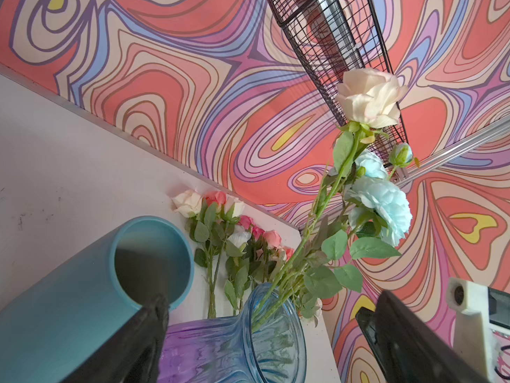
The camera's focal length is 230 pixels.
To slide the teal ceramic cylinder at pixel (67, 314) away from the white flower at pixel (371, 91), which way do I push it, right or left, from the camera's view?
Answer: Left.
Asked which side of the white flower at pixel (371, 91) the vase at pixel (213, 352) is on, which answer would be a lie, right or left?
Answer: Right.
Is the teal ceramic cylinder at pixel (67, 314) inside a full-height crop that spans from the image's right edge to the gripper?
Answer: No.
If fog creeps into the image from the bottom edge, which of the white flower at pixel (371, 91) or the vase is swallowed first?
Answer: The vase.
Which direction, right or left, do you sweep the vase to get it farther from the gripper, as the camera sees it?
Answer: Left.
